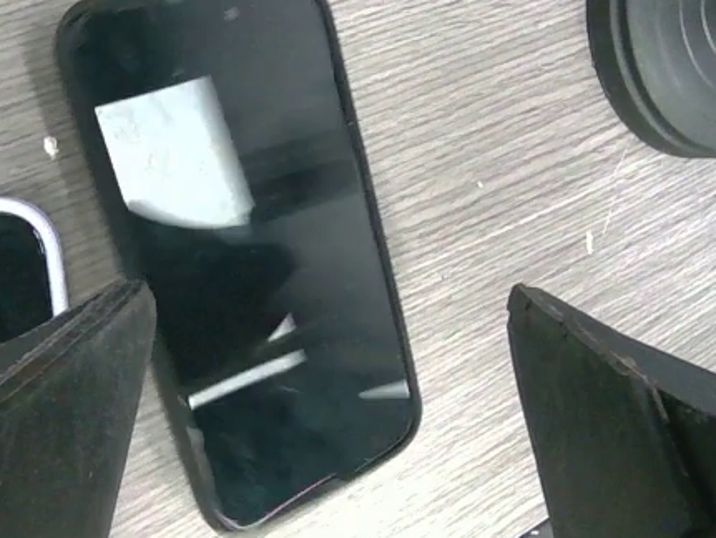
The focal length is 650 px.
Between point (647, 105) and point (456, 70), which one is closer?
point (456, 70)

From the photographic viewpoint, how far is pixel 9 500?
0.086 m

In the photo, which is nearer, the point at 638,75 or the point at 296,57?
the point at 296,57

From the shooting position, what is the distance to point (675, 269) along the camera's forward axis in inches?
10.43

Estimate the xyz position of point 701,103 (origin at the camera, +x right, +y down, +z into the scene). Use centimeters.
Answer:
(12.5, -6.0, 23.3)

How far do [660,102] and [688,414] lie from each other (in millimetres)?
181

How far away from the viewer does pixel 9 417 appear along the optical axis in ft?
0.279

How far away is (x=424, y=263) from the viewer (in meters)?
0.217

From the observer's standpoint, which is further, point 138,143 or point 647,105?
point 647,105

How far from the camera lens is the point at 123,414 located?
5.16 inches

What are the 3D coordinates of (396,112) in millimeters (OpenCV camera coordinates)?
(12, -50, 205)

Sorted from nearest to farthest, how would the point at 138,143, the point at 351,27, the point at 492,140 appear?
the point at 138,143 < the point at 351,27 < the point at 492,140

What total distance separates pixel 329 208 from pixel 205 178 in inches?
1.48

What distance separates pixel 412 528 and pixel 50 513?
0.519 feet

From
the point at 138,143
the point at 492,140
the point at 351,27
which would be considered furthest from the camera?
the point at 492,140

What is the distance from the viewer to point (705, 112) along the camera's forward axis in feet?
0.771

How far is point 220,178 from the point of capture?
0.587 ft

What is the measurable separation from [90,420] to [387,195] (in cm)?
12.1

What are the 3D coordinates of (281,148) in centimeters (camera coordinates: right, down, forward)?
(-2.2, -3.4, 18.3)

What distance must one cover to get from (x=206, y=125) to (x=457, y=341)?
0.112m

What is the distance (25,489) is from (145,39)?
115 millimetres

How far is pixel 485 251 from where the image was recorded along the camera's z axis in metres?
0.226

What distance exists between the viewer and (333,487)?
21.2 centimetres
